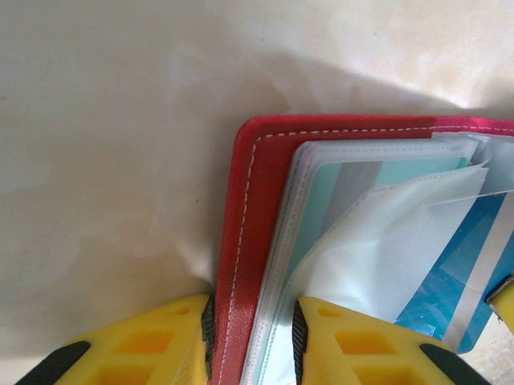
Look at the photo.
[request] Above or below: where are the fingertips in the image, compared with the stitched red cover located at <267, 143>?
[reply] below
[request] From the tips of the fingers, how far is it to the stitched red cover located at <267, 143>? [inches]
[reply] 2.1
